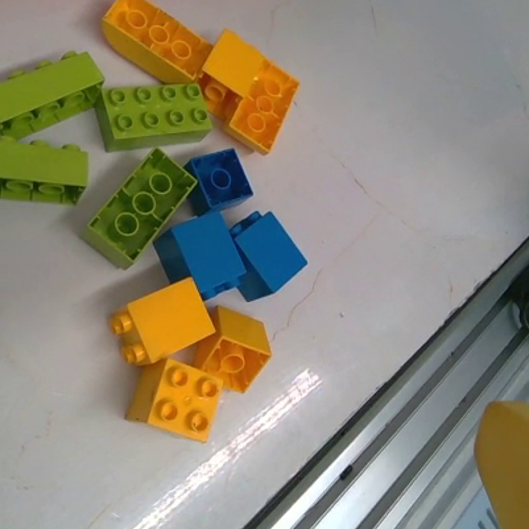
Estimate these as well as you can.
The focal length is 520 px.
sideways and up-down gripper shift to the green brick seen at (32, 100): left 9cm, then up 2cm
forward gap from the gripper tips along the gripper's pointing direction to the small blue brick seen at (197, 248): 18cm
the long green lego seen at (129, 222) approach depth from the gripper tips: 19cm
the long green lego seen at (129, 222) left or right of hand: left
the green brick seen at (32, 100) forward distance from tips along the gripper's pointing direction: 20cm
